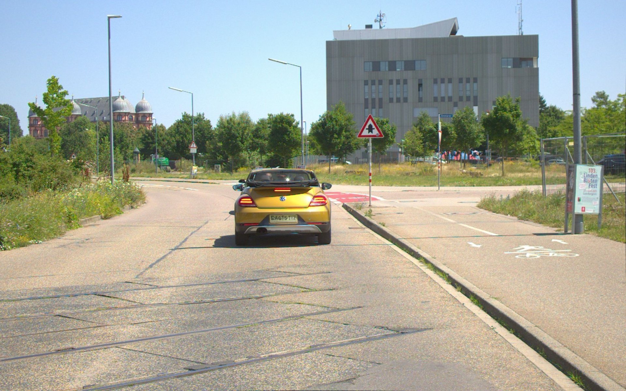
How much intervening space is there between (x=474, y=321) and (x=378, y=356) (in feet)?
6.38

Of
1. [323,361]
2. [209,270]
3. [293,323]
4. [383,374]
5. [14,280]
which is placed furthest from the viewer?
[209,270]

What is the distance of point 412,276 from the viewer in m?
14.7

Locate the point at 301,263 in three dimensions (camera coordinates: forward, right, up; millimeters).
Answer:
(17094, -140, -1093)

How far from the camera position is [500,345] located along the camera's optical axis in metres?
9.23

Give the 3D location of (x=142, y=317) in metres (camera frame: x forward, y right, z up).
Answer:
(11.31, -1.71, -1.26)

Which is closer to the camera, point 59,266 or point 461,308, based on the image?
point 461,308

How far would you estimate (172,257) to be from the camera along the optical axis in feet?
60.8

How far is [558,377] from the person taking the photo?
800 cm

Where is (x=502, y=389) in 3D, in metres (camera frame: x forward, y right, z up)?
(7.57, 1.30, -1.33)

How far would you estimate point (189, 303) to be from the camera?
12.4m

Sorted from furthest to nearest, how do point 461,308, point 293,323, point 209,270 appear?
point 209,270 > point 461,308 > point 293,323

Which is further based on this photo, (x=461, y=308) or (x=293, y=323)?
(x=461, y=308)

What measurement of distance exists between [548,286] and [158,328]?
472 cm

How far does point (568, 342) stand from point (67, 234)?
59.0 ft

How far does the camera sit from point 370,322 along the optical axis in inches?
426

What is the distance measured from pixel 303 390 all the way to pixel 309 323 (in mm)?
3153

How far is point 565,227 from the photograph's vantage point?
22273 millimetres

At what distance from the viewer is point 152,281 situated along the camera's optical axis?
49.1ft

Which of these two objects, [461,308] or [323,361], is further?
[461,308]

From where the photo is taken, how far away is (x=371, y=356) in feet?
29.3

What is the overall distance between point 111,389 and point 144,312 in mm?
3984

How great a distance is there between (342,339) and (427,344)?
83 cm
